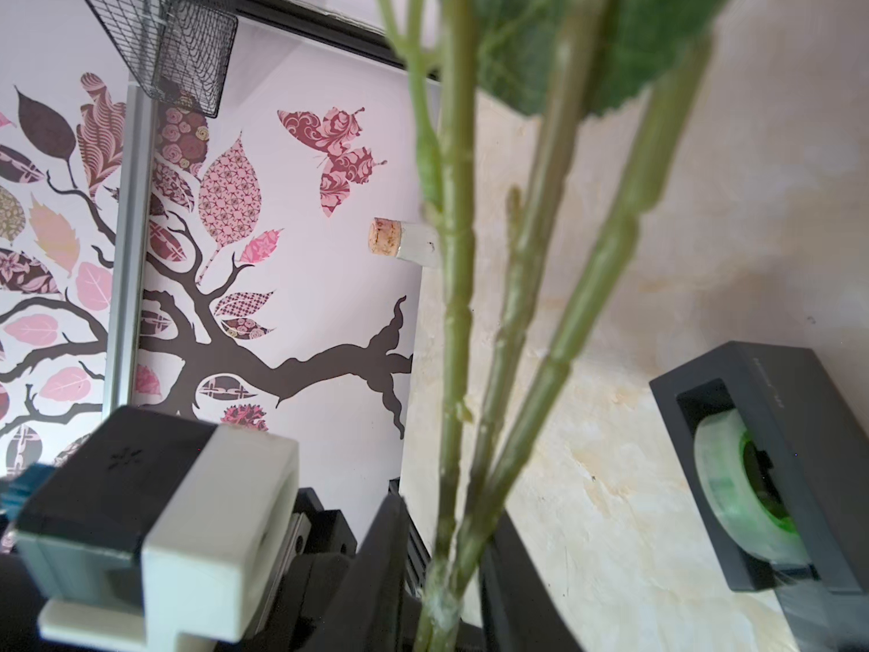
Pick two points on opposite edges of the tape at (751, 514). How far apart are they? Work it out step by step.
Actual span: about 2.0 cm
Edge pixels: (713, 512), (765, 486)
Span in pixels = sqrt((765 - 713)^2 + (512 - 486)^2) = 58 px
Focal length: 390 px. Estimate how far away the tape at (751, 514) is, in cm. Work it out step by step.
Depth = focal length * actual span / span in pixels = 390 * 2.0 / 58 = 13.4 cm
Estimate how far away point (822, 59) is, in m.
0.186
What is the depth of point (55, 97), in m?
0.535
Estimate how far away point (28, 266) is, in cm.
53.6
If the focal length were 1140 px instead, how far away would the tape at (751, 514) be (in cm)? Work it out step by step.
Depth = focal length * actual span / span in pixels = 1140 * 2.0 / 58 = 39.3 cm
